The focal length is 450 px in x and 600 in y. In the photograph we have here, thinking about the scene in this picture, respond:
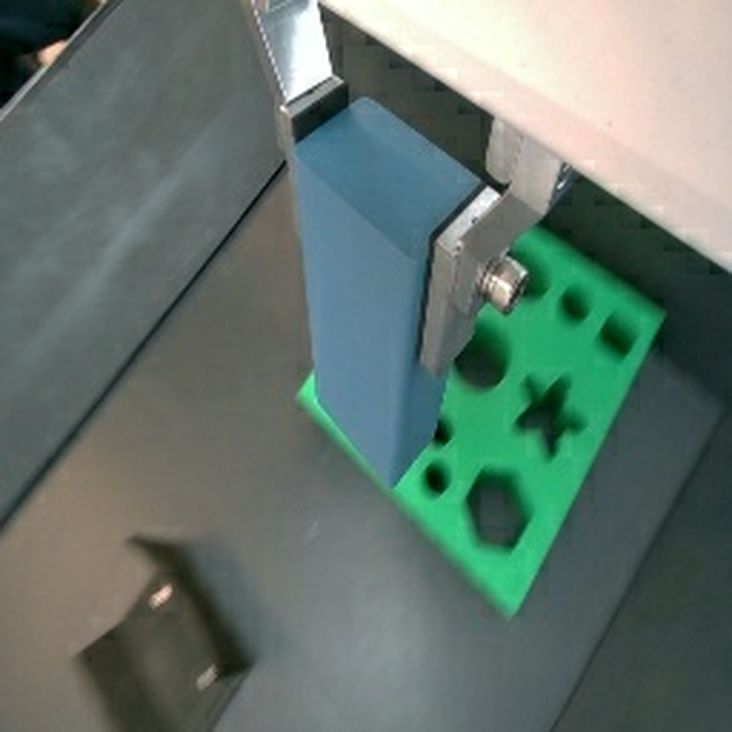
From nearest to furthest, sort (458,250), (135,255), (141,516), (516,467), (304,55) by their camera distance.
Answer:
(458,250) → (304,55) → (516,467) → (141,516) → (135,255)

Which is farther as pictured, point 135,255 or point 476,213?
point 135,255

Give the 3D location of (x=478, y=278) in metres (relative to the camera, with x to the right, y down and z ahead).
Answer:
(0.030, -0.016, 0.110)

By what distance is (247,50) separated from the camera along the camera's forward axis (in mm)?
526

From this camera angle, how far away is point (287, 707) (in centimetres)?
39.3

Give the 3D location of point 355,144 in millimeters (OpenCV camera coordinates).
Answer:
(-1, -50, 133)

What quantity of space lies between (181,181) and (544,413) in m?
0.44

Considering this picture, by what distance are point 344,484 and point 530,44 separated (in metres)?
0.39

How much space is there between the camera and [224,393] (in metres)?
0.49

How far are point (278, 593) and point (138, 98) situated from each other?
0.42 metres

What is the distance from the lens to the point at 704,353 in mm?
385

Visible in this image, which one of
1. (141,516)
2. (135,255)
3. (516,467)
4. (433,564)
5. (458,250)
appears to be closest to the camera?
(458,250)

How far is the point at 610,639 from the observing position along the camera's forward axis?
14.10 inches

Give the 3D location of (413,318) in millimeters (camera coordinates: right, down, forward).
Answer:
(16, -10, 129)

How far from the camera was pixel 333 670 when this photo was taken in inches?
15.55

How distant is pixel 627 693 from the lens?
0.33 metres

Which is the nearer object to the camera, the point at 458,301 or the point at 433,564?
the point at 458,301

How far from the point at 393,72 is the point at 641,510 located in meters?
0.41

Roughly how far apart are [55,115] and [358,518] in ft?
1.45

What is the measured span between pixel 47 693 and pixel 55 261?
329 mm

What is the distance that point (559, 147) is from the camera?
7.3 cm

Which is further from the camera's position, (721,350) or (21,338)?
(21,338)

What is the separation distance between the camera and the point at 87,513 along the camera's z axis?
0.48 metres
